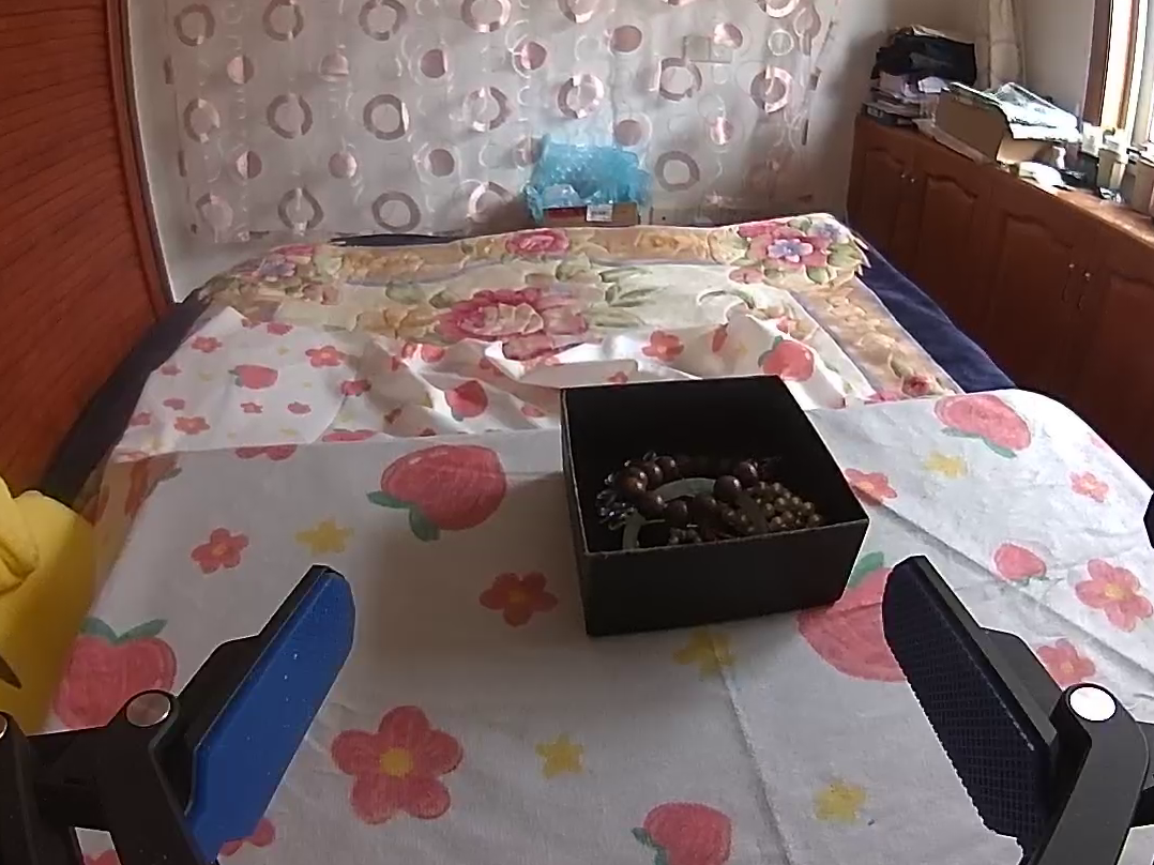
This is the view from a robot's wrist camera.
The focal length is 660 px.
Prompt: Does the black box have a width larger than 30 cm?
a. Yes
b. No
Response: b.

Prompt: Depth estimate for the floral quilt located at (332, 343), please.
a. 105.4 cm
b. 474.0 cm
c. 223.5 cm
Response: a.

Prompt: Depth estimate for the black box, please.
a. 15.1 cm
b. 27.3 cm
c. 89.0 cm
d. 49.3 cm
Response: b.

